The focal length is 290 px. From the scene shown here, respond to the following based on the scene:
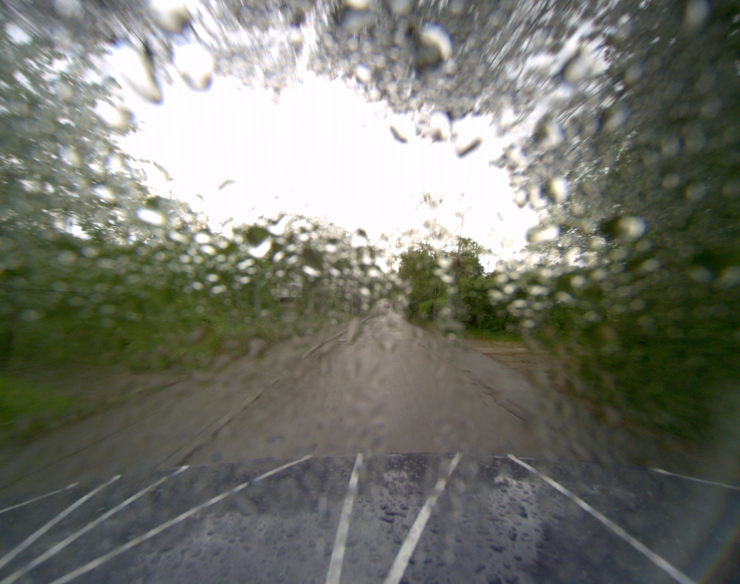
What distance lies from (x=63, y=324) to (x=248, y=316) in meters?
5.72

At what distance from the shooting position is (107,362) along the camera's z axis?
5918mm

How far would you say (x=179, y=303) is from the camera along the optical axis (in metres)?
8.79

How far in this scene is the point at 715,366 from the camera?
2.96m

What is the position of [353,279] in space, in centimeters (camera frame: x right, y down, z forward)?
(-201, -148, 3450)

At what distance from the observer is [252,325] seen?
10.0 metres

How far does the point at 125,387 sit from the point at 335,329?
533 inches

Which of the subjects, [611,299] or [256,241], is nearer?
[611,299]

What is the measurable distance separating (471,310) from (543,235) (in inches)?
218

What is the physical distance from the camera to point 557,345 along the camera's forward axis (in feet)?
38.4

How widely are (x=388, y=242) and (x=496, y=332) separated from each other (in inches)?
486

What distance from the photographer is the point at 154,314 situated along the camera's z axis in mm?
7400

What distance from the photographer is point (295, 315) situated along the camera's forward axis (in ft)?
51.3

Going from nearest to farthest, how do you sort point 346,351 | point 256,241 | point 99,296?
point 99,296
point 346,351
point 256,241

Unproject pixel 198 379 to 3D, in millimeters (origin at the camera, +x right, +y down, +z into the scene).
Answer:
(-3630, 1853, 5986)

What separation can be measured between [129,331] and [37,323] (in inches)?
63.1

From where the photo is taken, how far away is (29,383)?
15.6ft

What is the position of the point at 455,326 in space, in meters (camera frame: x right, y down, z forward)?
(4.02, 1.66, 13.75)

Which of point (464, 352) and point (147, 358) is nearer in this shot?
point (147, 358)

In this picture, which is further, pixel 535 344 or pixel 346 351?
pixel 535 344

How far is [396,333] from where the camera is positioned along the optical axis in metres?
17.4

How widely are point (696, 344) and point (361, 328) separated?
62.1 ft

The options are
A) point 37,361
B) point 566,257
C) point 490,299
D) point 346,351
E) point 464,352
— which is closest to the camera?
point 37,361
